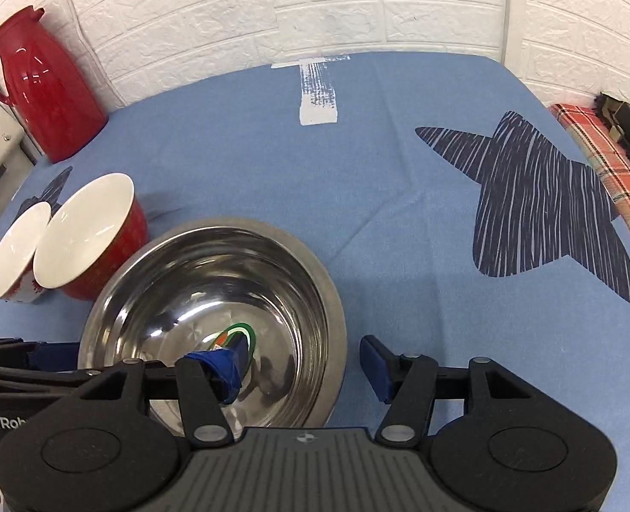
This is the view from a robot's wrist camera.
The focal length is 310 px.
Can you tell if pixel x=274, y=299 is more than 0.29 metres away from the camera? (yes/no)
No.

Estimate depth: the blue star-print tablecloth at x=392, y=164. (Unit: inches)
About 9.7 inches.

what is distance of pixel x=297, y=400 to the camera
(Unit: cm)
About 14.3 centimetres.

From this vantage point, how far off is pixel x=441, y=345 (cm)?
About 16.1 centimetres.

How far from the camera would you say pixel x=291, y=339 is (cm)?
About 17.1 centimetres.

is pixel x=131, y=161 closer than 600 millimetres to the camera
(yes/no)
Yes.

